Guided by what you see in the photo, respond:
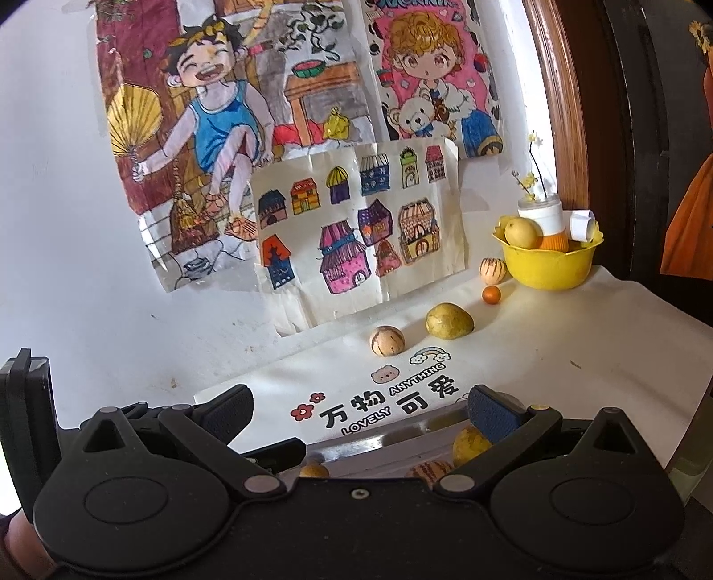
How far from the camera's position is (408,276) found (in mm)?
574

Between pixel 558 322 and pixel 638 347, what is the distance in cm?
14.3

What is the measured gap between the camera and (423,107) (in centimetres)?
47.7

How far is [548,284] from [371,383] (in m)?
0.345

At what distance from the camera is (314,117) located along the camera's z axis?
1.376ft

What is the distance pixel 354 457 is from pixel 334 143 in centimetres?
41.8

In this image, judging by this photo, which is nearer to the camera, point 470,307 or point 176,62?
point 176,62

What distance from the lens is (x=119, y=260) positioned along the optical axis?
0.384 meters

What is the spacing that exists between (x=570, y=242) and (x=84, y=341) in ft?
2.802

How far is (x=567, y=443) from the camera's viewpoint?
7.3 centimetres

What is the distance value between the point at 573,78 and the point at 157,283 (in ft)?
2.580

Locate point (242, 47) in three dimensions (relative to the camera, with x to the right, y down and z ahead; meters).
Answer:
(-0.162, -0.360, 0.335)

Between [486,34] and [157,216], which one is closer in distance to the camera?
[157,216]

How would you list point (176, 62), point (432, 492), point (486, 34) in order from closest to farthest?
point (432, 492)
point (176, 62)
point (486, 34)

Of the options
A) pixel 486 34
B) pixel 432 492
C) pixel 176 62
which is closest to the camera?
pixel 432 492

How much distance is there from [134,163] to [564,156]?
0.732 meters

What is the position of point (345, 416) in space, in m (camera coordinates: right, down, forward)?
(-0.018, 0.138, 0.407)

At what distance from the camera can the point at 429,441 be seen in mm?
341

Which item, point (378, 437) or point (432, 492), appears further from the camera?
point (378, 437)

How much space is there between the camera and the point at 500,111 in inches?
20.82

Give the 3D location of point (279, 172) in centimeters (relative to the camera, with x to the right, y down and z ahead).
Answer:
(-11.0, -18.4, 42.1)

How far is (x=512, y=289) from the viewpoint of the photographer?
567 millimetres

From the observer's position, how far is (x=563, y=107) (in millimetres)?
454
